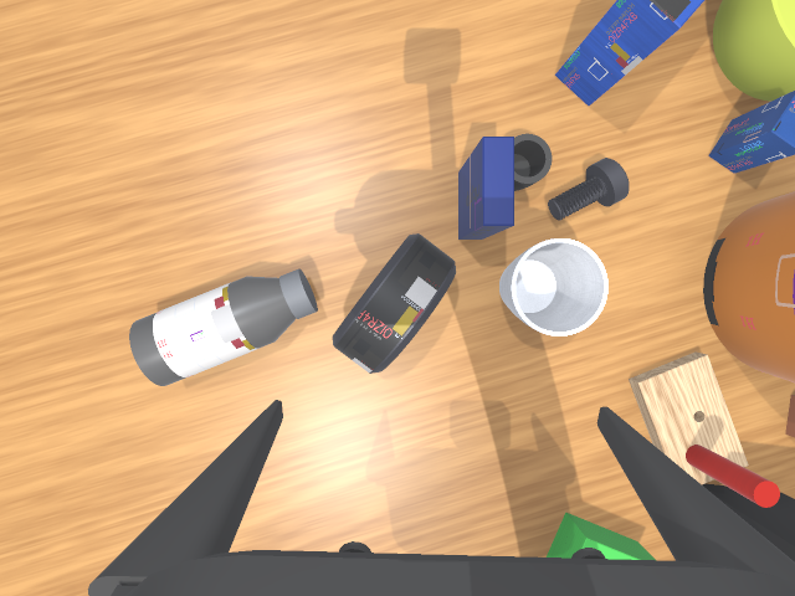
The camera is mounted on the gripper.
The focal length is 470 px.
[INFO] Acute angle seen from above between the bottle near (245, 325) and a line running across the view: 22°
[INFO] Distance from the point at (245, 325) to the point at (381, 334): 9.0 cm
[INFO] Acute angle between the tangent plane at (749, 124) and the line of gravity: 0°
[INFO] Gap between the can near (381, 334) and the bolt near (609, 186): 8.1 cm
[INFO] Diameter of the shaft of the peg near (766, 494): 1.5 cm
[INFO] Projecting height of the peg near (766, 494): 5.9 cm
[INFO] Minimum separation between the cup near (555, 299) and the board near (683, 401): 7.7 cm
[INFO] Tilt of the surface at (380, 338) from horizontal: 26°
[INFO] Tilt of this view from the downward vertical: 3°
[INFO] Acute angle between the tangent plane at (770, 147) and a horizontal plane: 90°
